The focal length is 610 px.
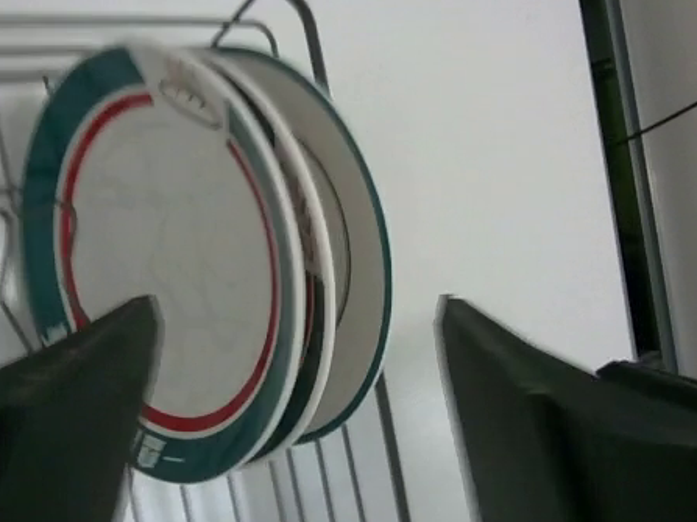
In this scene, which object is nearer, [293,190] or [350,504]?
[293,190]

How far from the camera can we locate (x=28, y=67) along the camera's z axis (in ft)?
1.139

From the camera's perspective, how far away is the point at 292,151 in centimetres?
23.2

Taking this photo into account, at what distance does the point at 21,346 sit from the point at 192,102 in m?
0.195

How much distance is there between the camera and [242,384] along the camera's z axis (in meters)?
0.259

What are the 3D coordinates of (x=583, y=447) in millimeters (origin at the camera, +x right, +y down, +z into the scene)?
(26, 21, 71)

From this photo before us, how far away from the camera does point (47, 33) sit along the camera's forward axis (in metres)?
0.353

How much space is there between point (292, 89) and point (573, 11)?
536 millimetres

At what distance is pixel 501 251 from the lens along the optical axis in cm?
58.8

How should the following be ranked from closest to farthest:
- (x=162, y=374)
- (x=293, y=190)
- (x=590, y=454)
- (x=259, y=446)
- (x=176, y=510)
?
1. (x=590, y=454)
2. (x=293, y=190)
3. (x=259, y=446)
4. (x=162, y=374)
5. (x=176, y=510)

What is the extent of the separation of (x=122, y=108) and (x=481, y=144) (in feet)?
1.256

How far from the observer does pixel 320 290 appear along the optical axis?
9.35 inches

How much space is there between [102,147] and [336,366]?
153mm

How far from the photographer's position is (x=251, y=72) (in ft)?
0.883

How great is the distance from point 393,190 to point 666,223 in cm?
54.4

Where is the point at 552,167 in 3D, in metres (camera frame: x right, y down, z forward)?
(0.212, -0.098, 0.639)

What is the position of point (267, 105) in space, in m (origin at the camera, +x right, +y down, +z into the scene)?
(-0.032, -0.062, 0.240)

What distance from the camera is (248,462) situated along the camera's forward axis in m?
0.273

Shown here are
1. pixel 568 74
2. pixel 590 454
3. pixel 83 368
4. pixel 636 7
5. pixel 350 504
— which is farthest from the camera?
pixel 636 7

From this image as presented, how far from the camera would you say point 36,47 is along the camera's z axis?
0.350 m

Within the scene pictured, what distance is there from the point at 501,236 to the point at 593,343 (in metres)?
0.181

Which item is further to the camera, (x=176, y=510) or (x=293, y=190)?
(x=176, y=510)

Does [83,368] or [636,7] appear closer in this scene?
[83,368]
